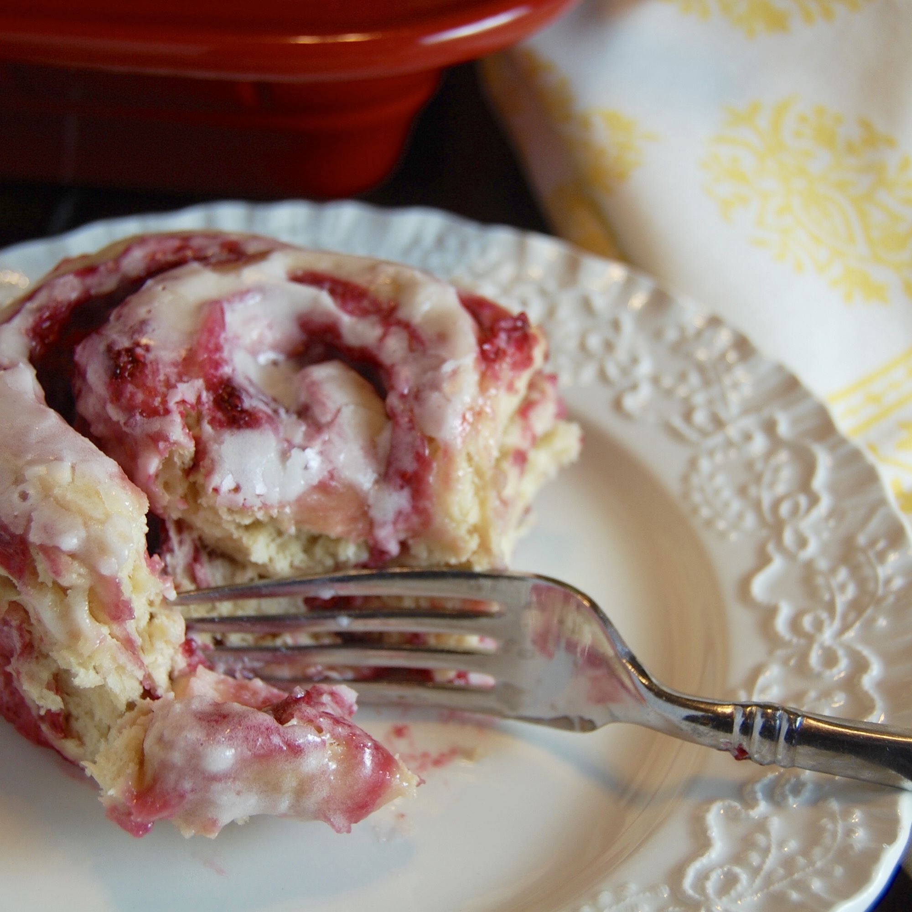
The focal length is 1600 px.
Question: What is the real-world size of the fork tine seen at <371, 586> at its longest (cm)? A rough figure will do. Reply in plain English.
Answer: At its longest, the fork tine seen at <371, 586> measures roughly 5 centimetres.

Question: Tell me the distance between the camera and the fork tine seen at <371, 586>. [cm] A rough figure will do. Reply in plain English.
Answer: The camera sees the fork tine seen at <371, 586> at a depth of 24 centimetres.

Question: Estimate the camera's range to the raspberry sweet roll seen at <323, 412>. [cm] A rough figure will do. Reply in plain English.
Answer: The camera is separated from the raspberry sweet roll seen at <323, 412> by 24 centimetres.

